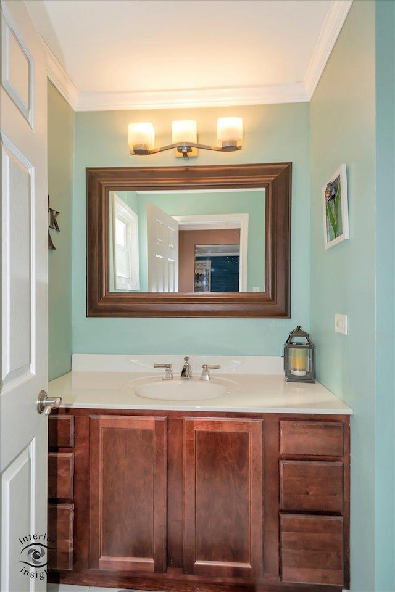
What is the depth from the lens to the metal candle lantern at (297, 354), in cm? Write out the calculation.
Edge pixels: (298, 325), (299, 381)
Physical size parallel to the image plane ≈ 29.7 cm
Size in the image = sqrt((299 - 298)^2 + (381 - 325)^2) = 56 px
Focal length ≈ 370 px
Depth = focal length * physical size / size in the image = 370 * 29.7 / 56 = 196.2 cm
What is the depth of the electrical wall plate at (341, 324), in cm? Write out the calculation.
Edge pixels: (340, 313), (340, 334)
Physical size parallel to the image plane ≈ 8.9 cm
Size in the image = 334 - 313 = 21 px
Depth = focal length * physical size / size in the image = 370 * 8.9 / 21 = 156.8 cm
